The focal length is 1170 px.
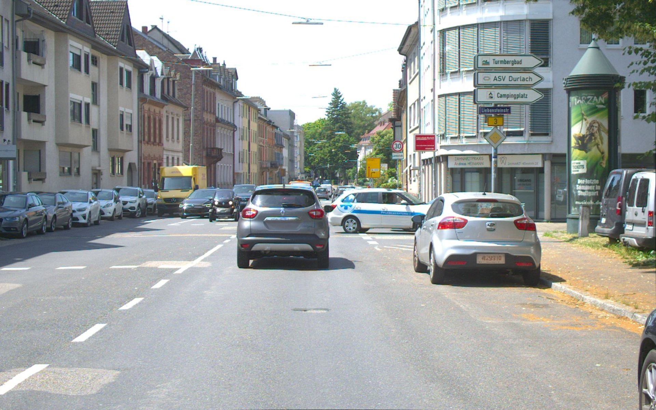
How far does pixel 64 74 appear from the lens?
198ft

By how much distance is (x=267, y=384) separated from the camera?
29.7ft

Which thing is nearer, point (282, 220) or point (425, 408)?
point (425, 408)

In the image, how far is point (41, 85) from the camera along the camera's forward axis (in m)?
58.6

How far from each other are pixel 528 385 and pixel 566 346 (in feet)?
7.80

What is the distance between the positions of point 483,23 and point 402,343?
38.3 m

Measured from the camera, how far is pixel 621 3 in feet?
65.5

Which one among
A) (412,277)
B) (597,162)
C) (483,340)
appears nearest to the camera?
(483,340)

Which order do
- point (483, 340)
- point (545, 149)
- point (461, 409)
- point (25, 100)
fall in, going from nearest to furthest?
point (461, 409)
point (483, 340)
point (545, 149)
point (25, 100)

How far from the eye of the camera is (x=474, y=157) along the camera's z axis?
50.1m

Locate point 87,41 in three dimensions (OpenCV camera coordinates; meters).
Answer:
(-12.69, -8.42, 62.40)

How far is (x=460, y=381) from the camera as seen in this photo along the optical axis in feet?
30.6

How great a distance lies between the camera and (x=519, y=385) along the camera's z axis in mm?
9181

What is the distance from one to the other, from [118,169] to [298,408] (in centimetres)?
6491

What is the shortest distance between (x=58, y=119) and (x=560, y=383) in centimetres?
5094

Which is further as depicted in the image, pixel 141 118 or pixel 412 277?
pixel 141 118

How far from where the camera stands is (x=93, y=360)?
404 inches

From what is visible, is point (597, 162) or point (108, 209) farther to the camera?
point (108, 209)

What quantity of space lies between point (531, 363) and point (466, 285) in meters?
8.14

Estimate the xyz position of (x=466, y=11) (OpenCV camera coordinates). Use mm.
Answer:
(5929, -7931, 49452)

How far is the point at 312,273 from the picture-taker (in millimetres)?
20890

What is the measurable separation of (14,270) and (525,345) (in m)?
13.0

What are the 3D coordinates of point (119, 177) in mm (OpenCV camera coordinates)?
(-12734, -1435, 72047)
